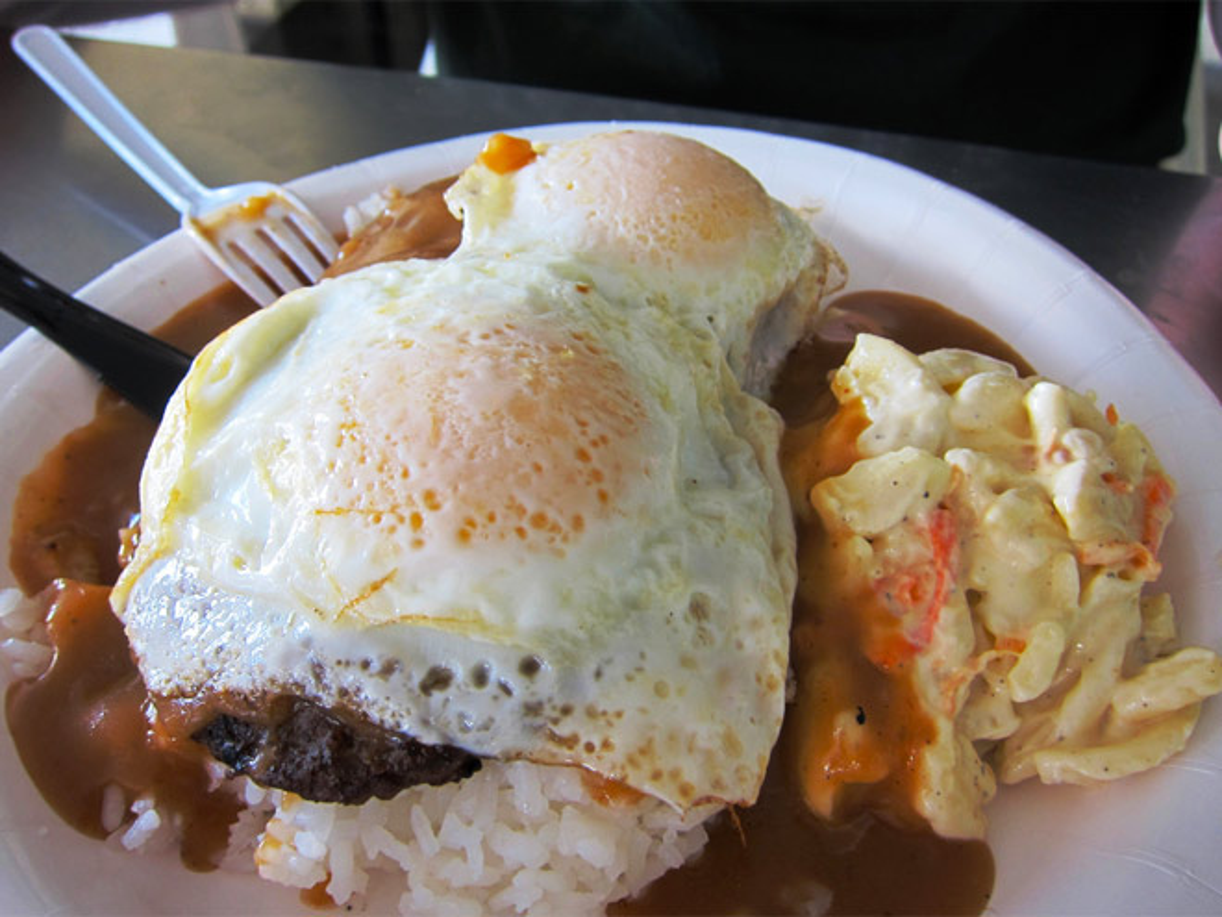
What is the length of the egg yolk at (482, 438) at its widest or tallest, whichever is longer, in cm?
5.1

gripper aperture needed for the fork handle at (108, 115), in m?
0.010

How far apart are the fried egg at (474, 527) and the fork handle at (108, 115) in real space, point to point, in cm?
20.9

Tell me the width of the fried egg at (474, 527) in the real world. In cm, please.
9.8

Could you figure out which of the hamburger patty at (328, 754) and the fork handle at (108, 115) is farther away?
fork handle

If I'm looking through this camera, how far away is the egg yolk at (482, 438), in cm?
20.2

